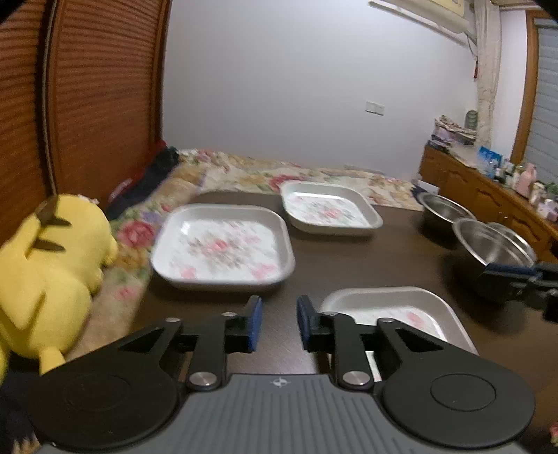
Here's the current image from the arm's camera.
<question>What's the depth of the point at column 210, row 93 in this frame in millimetres? No need to be exact. Digits only.</question>
<answer>1837</answer>
<question>does the point at column 490, row 171 sit closer to the lens than the point at column 183, row 247 does</question>
<answer>No</answer>
<question>camera to the point at column 267, row 200 distance pls
Use millimetres. No need to be exact. Digits only.</question>
<answer>439</answer>
<question>Which is nearest the camera out of the point at column 300, row 82 and the point at column 103, row 292?</question>
<answer>point at column 103, row 292</answer>
<question>Let me know the depth of the point at column 143, row 164. Use millimetres. No need to be exact. Digits only.</question>
<answer>1067</answer>
